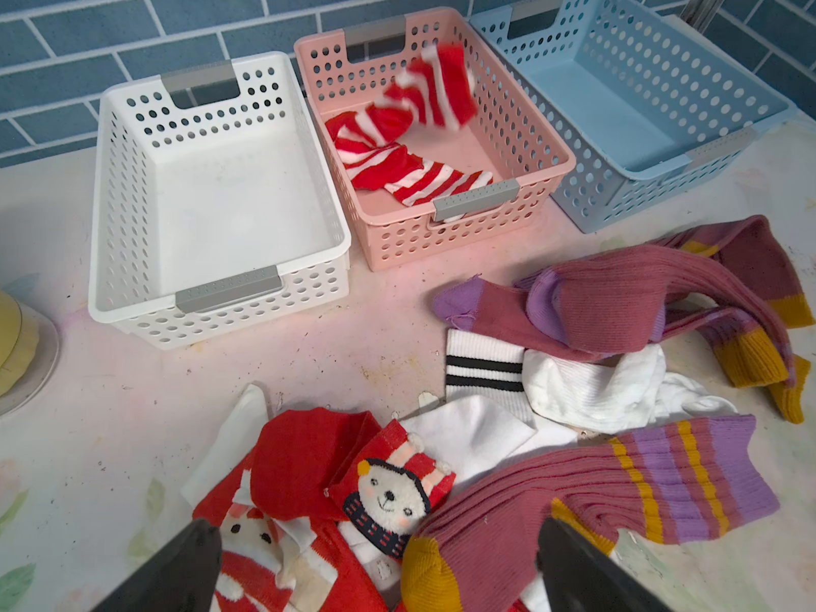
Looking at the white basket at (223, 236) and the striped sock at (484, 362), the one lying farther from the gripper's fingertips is the white basket.
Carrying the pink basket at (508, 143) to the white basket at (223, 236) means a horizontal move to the left in the frame.
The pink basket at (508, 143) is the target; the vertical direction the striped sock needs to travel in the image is up.
